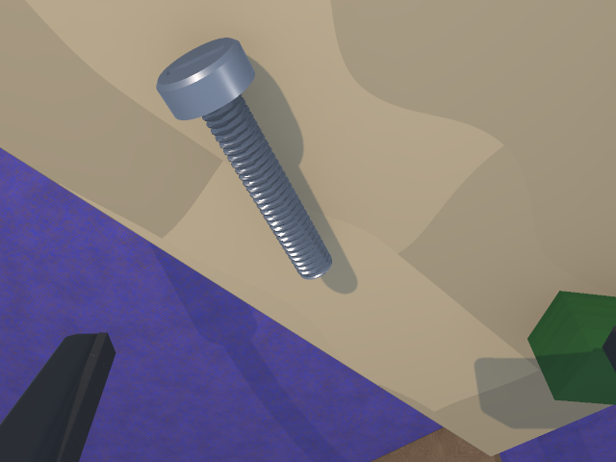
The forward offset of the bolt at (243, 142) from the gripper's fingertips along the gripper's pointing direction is 48 millimetres.
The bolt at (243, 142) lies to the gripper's left.
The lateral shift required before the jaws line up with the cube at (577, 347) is 83 millimetres to the right.
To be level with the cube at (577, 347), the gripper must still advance 43 millimetres.
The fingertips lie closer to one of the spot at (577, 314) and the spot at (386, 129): the spot at (386, 129).
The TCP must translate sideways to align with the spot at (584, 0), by 58 millimetres to the right.
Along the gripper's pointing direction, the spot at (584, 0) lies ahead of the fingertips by 66 millimetres.
